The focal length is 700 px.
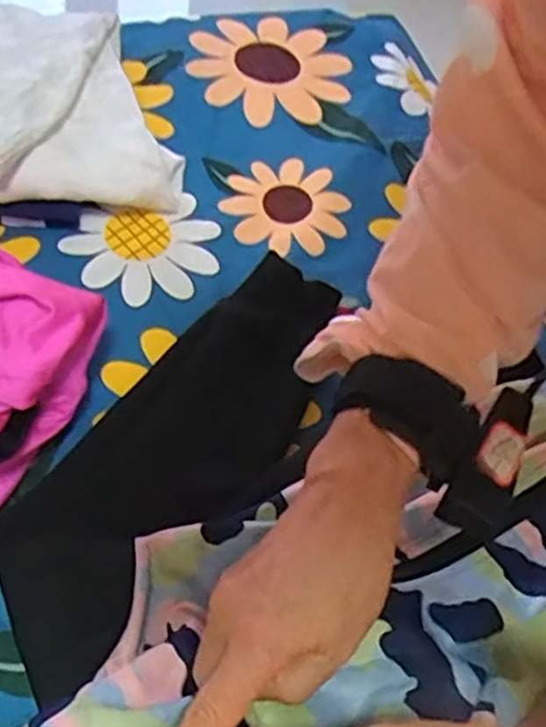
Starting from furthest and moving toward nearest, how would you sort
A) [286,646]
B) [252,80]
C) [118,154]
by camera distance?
[252,80]
[118,154]
[286,646]

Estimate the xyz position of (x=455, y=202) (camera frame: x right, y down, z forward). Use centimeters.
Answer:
(8.2, -7.3, 33.1)

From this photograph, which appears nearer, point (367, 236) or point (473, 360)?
point (473, 360)

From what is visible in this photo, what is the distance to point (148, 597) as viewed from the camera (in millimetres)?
383

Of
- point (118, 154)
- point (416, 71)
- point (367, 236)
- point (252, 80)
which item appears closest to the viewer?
point (118, 154)

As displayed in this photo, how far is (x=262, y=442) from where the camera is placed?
19.13 inches

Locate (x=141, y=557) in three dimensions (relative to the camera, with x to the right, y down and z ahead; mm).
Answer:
(-75, 111, 388)

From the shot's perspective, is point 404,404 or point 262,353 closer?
point 404,404

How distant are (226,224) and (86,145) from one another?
12.9 centimetres

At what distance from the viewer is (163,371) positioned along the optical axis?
49.3cm

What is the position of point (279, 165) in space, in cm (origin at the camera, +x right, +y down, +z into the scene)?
(0.4, -17.6, 63.1)

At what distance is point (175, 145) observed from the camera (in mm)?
635

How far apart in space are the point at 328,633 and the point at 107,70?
0.499 m

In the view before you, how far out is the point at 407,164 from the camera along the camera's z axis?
66.1 cm

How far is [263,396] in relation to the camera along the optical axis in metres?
0.497

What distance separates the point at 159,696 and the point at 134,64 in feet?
1.879

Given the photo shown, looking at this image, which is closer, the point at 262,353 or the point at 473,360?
the point at 473,360

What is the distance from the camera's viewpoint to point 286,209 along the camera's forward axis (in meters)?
0.606

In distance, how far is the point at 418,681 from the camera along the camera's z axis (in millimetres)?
360

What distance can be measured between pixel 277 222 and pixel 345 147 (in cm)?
11.1

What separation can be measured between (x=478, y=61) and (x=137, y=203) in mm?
317

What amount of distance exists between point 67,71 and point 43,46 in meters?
0.040

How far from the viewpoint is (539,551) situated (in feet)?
1.452
